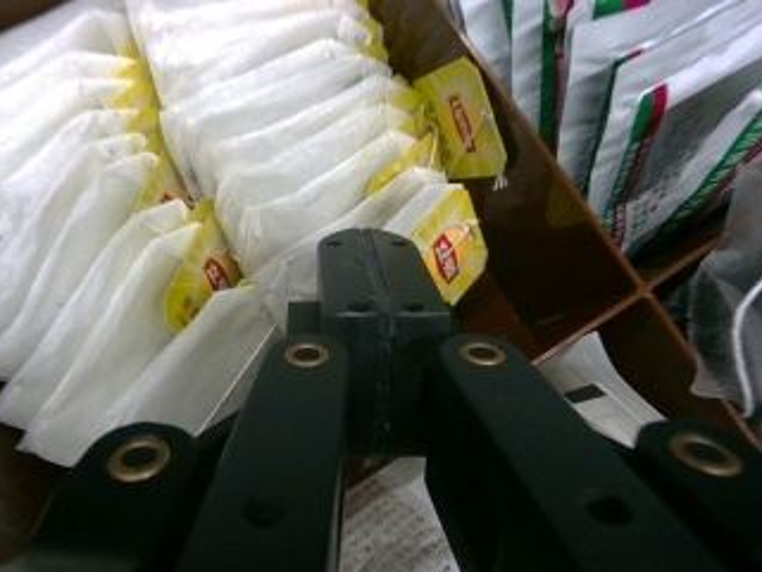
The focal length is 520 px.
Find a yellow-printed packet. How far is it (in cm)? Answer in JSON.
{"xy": [451, 89], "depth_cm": 12.5}
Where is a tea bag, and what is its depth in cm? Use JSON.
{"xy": [46, 356], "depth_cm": 10.3}
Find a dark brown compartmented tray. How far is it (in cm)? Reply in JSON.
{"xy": [563, 289], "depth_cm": 12.2}
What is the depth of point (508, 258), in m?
0.135
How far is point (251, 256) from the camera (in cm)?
11.8
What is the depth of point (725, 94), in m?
0.119
